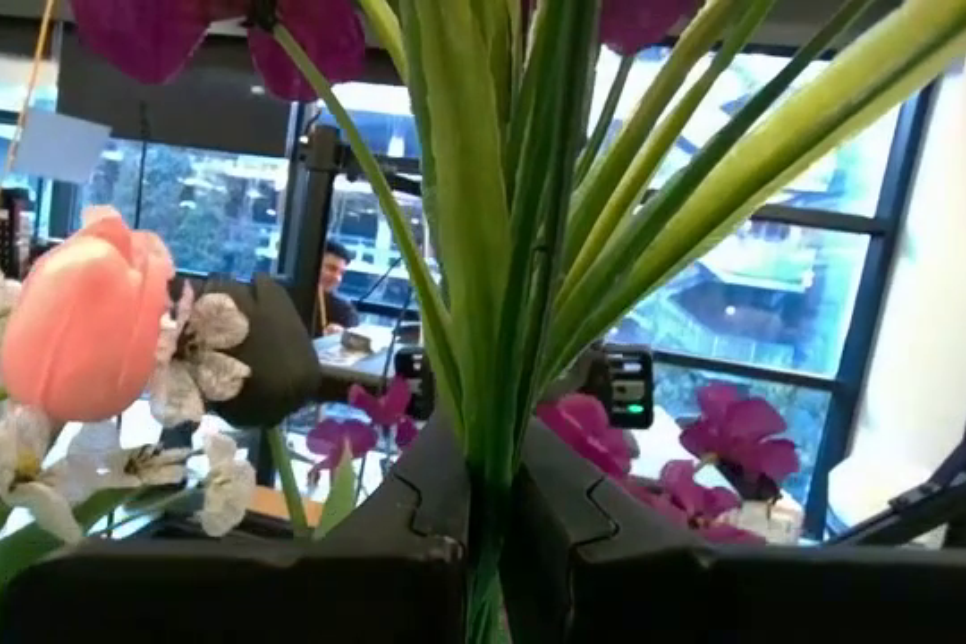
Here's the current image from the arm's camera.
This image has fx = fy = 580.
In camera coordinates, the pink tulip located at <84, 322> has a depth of 12.6 centimetres.
